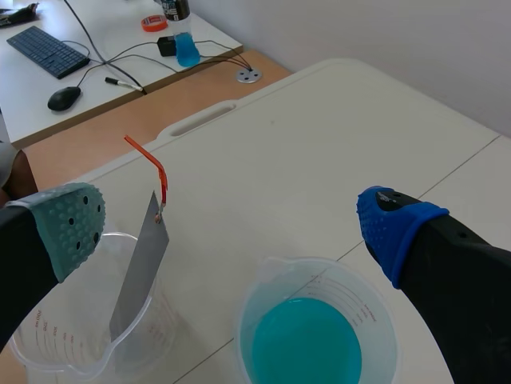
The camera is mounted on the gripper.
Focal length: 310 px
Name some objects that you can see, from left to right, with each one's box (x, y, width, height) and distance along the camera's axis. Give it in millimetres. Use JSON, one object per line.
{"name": "black keyboard", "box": [7, 26, 83, 53], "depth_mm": 958}
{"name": "clear plastic beaker", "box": [10, 233, 167, 150], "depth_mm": 234}
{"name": "black computer mouse", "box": [47, 86, 34, 25], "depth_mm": 814}
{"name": "red tape roll", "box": [141, 15, 27, 17], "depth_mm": 1077}
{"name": "black power adapter", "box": [157, 36, 19, 21], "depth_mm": 925}
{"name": "plastic bottle", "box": [161, 0, 39, 67], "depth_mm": 797}
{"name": "clear plastic beaker", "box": [235, 258, 166, 126], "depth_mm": 222}

